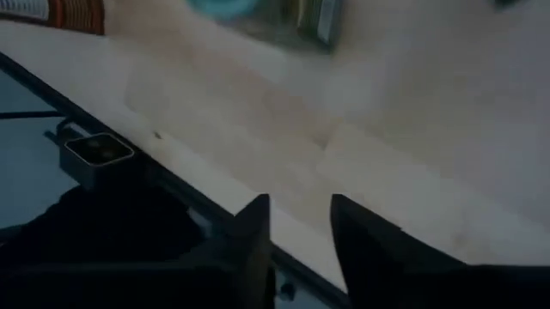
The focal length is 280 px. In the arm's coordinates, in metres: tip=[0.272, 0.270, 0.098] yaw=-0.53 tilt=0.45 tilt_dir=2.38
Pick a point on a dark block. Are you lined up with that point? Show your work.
Dark block: pixel (94, 150)
Where the gripper would land: (351, 149)
Offset right in the picture ≈ -0.211 m
Offset up in the picture ≈ -0.014 m
Picture right, in the arm's axes = (cos(yaw), sin(yaw)) = (cos(-0.53), sin(-0.53)) = (0.863, -0.506)
Picture up, in the arm's axes = (-sin(yaw), cos(yaw)) = (0.506, 0.863)
Move = offset right · picture right + offset up · picture up = -0.211 · (0.863, -0.506) + (-0.014) · (0.506, 0.863) = (-0.189, 0.095) m
Target = tip + move = (0.272, 0.270) + (-0.189, 0.095) = (0.083, 0.365) m
Distance to move = √((-0.189)² + 0.095²) = 0.212 m
Lined up (within 0.02 m)? 0.212 ≥ 0.02, so no
